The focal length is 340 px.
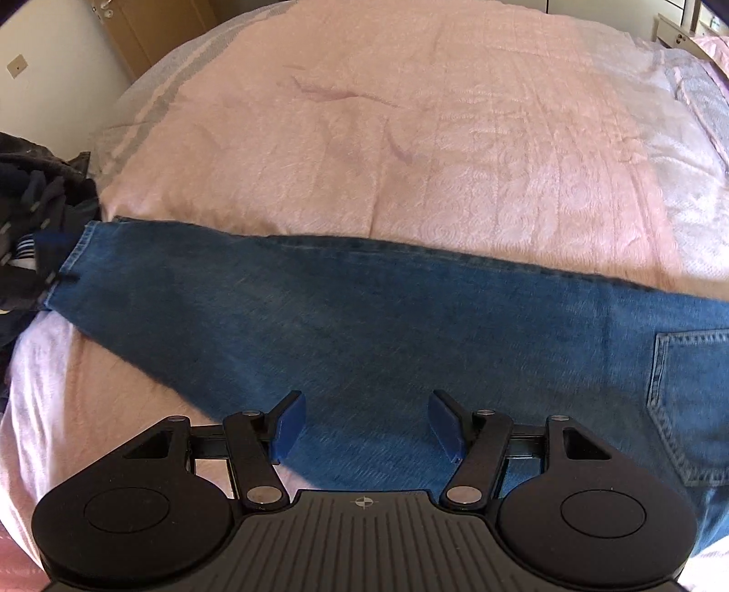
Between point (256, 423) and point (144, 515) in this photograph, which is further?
point (256, 423)

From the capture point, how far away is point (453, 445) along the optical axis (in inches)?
3.89

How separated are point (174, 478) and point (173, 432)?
0.88 inches

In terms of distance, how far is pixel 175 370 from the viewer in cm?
24.5

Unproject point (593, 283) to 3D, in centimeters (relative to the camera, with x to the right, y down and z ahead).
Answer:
(20.2, -3.1, 24.4)

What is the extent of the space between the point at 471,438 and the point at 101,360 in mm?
347

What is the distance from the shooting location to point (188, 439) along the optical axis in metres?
0.08

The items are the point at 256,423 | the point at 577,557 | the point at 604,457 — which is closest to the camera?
the point at 577,557

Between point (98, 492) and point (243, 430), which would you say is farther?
point (243, 430)

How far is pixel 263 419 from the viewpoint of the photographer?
9.8 cm

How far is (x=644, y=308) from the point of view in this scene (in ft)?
0.73

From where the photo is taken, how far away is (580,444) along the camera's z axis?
0.240 feet

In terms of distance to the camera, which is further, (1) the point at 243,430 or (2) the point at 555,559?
(1) the point at 243,430

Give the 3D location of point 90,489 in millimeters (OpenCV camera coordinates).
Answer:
(-55, 35, 48)

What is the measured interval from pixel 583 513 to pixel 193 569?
0.223ft

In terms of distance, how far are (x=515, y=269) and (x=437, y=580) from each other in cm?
25.6

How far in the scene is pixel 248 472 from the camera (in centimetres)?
6.6

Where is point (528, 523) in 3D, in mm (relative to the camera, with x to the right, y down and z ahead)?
(30, 36, 47)

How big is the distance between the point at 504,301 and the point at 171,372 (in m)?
0.27

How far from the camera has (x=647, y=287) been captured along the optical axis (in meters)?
0.23

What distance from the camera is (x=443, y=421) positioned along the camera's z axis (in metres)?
0.11

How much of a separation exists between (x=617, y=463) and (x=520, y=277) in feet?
0.71

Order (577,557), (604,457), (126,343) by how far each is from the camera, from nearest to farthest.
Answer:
(577,557), (604,457), (126,343)
